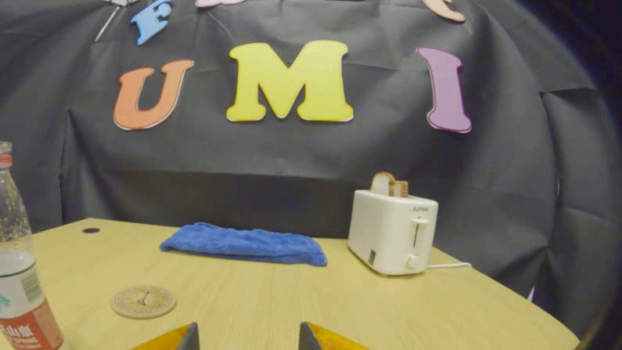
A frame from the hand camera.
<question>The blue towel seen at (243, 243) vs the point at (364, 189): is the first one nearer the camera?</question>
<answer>Yes.</answer>
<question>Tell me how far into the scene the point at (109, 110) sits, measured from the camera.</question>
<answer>Approx. 699 millimetres.</answer>
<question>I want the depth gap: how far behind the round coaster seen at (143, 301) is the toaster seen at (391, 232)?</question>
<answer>Approx. 212 millimetres.</answer>
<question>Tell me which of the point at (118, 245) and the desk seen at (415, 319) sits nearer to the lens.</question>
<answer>The desk seen at (415, 319).</answer>
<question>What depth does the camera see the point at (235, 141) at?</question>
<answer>Approx. 684 millimetres.</answer>
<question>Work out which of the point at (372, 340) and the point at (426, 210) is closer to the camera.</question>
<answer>The point at (372, 340).</answer>
